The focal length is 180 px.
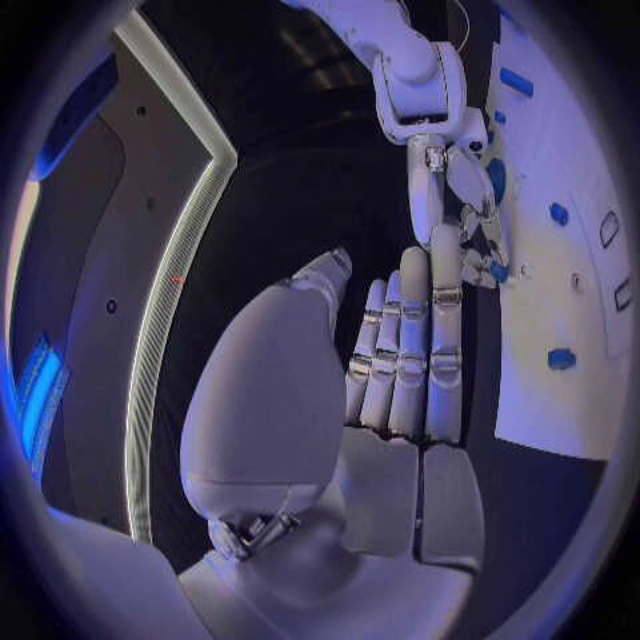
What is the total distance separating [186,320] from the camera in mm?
951

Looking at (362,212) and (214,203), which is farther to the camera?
(214,203)

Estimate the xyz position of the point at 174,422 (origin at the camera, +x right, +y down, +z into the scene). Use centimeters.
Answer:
(-90.4, 49.6, 80.4)

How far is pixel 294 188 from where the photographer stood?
0.920 m

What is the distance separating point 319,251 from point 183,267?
1.026 metres

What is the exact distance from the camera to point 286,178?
97.4 cm

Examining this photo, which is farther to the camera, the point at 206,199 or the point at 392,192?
the point at 206,199

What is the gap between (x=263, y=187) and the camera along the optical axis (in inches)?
40.36

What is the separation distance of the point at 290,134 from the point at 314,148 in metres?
0.373

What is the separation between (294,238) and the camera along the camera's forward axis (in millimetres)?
820

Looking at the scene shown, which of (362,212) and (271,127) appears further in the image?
(271,127)

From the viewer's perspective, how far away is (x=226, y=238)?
100.8 cm

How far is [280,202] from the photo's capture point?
92.3 cm

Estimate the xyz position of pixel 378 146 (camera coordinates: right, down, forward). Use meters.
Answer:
(0.306, -0.779, 0.807)

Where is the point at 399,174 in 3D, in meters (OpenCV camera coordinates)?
(0.365, -0.562, 0.718)

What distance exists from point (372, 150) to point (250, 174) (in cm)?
90.4

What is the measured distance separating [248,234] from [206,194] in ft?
2.114

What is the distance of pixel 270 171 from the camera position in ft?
3.463

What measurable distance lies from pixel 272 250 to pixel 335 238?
0.315 metres

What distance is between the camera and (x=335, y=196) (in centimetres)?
80.6

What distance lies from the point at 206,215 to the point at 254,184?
17.09 inches
